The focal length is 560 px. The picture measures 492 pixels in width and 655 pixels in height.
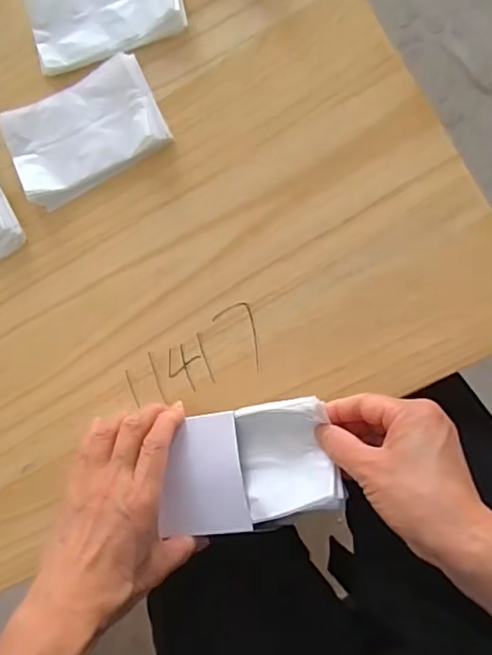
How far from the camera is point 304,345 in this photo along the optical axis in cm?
43.5

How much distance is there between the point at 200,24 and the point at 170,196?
14.7cm

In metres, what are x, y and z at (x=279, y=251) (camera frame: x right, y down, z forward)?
(0.026, -0.060, 0.439)

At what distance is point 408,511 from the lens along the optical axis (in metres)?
0.31

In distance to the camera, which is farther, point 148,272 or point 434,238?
point 148,272

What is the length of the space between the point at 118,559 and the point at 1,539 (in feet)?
0.59

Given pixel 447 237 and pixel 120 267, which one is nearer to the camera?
pixel 447 237

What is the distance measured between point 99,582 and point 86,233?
27.2 centimetres

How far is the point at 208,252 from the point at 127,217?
7.7 centimetres

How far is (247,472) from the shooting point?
39.9 cm

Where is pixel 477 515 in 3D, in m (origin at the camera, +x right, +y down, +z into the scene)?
(0.122, 0.099, 0.305)

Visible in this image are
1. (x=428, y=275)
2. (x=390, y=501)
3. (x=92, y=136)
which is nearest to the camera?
(x=390, y=501)

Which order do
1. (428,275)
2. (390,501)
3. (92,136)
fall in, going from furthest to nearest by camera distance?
(92,136) → (428,275) → (390,501)

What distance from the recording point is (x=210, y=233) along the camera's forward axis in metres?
0.45

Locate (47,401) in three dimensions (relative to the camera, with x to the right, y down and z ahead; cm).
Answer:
(-17.1, 6.3, 47.4)

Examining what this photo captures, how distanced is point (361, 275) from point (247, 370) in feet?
0.37

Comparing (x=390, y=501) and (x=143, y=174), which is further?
(x=143, y=174)

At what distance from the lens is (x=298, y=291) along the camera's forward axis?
1.429 ft

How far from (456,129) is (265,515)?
740mm

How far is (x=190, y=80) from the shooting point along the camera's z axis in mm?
459

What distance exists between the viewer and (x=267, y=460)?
39.4 cm

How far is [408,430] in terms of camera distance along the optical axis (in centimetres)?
33.1

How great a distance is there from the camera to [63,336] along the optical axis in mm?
474
